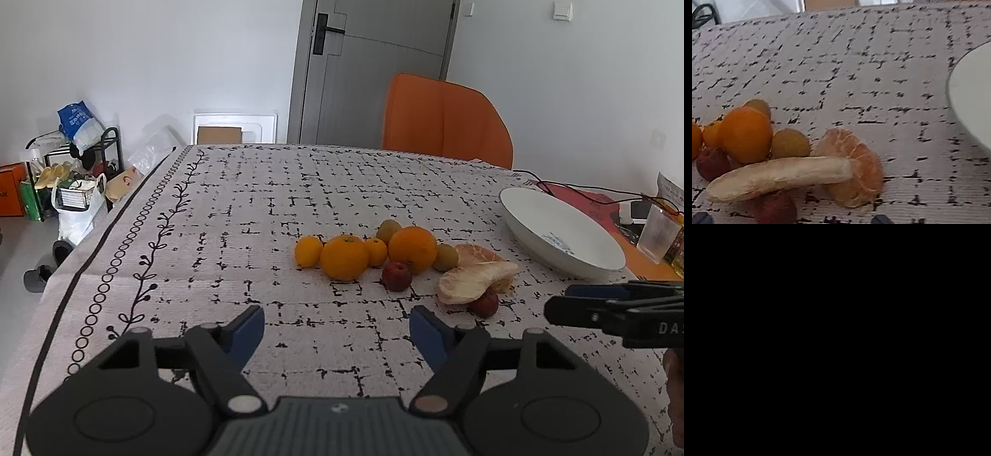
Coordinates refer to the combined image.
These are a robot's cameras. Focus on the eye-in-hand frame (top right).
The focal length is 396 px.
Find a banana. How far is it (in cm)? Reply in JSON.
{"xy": [778, 179], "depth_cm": 22.3}
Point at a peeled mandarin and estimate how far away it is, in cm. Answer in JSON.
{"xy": [855, 167], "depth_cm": 22.7}
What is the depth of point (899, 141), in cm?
26.7
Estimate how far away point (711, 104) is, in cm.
37.2
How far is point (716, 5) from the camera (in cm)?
199.0
